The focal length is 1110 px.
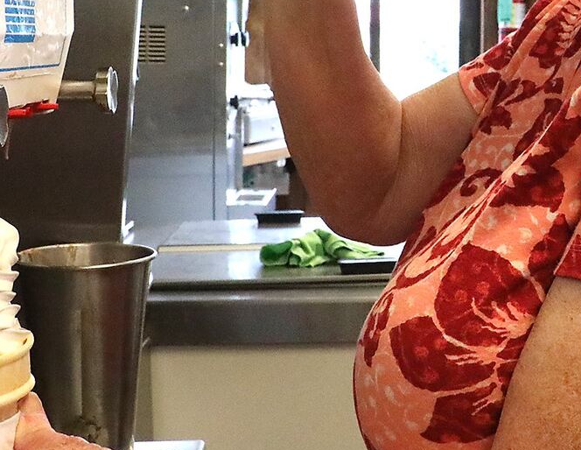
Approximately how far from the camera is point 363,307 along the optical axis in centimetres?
168

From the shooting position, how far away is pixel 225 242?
2.07m

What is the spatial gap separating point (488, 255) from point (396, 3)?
18.4ft

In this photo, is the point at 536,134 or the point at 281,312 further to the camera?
the point at 281,312

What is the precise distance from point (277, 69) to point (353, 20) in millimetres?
92

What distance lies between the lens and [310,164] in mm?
1169

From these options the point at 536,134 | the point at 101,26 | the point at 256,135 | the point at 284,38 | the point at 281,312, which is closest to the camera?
the point at 536,134

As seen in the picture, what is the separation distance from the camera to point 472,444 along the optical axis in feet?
2.46

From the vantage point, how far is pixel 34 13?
35.8 inches

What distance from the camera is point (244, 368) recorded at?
173 centimetres

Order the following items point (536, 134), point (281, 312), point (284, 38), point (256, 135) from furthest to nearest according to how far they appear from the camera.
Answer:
point (256, 135) > point (281, 312) > point (284, 38) > point (536, 134)

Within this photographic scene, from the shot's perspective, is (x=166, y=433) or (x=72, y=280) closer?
(x=72, y=280)

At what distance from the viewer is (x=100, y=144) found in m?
1.35

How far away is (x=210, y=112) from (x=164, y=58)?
0.19 metres

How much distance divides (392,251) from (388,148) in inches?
30.7

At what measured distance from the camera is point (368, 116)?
3.69 feet

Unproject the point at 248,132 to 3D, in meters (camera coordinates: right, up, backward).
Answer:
(-0.17, 0.37, -4.47)

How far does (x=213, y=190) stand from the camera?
3.02m

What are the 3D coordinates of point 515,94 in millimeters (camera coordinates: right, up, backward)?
(207, 119, -1000)

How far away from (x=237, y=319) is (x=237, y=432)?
0.61ft

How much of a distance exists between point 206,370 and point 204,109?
4.44 feet

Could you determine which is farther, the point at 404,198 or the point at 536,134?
the point at 404,198

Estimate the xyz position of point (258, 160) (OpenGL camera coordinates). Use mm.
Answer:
(-121, 252, -4361)
